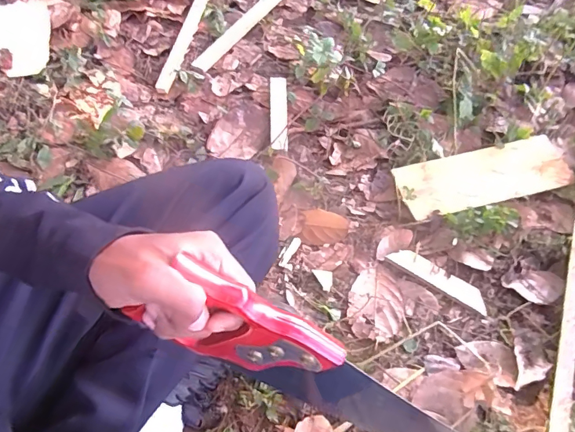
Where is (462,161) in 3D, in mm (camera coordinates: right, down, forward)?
(316, -98, 783)

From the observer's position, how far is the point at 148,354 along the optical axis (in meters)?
0.46

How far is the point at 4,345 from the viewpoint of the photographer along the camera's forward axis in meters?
0.41

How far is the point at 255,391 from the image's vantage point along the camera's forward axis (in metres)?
0.58

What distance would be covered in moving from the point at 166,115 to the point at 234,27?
320 millimetres

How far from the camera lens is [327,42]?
733 mm

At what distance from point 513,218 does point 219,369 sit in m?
0.50

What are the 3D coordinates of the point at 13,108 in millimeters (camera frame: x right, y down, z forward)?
(-518, -202, 819)

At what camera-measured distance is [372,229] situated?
2.418 feet

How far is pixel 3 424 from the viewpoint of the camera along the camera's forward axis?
41.3cm

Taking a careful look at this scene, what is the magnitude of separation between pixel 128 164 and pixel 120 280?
540 millimetres

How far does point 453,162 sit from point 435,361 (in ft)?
1.21

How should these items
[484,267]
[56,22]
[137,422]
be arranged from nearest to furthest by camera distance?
[137,422] < [484,267] < [56,22]

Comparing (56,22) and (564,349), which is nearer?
(564,349)

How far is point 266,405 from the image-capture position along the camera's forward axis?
0.57 meters

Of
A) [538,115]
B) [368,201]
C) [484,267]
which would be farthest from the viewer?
[538,115]

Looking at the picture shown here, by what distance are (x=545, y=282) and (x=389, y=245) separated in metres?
0.24

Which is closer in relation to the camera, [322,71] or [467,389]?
[467,389]

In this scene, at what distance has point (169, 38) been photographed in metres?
0.99

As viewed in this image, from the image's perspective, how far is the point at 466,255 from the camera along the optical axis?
68.1cm

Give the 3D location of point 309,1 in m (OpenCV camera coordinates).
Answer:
(0.054, -0.535, 1.084)

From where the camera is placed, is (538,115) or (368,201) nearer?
(368,201)

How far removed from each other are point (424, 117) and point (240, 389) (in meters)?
0.57
